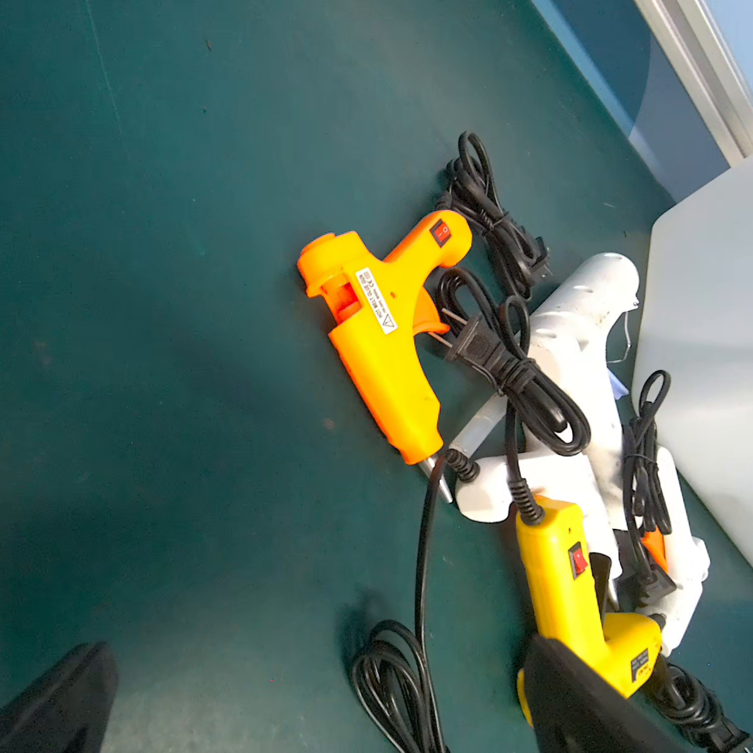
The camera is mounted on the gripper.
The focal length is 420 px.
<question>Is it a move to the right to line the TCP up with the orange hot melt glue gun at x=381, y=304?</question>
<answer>yes</answer>
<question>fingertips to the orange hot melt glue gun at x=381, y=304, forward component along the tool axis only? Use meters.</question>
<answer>0.111 meters</answer>
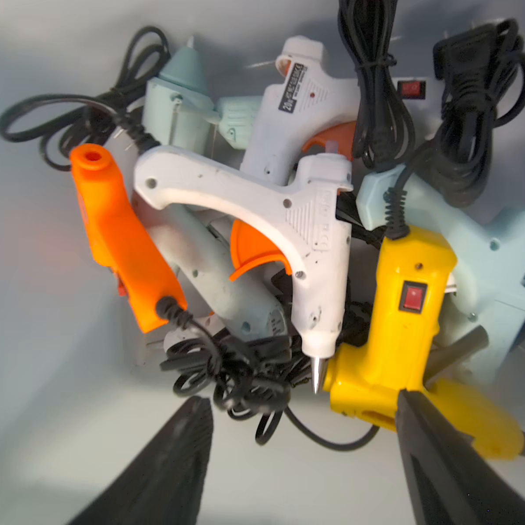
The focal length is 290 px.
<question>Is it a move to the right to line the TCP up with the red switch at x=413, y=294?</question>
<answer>yes</answer>
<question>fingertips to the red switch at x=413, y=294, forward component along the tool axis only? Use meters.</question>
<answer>0.054 meters</answer>
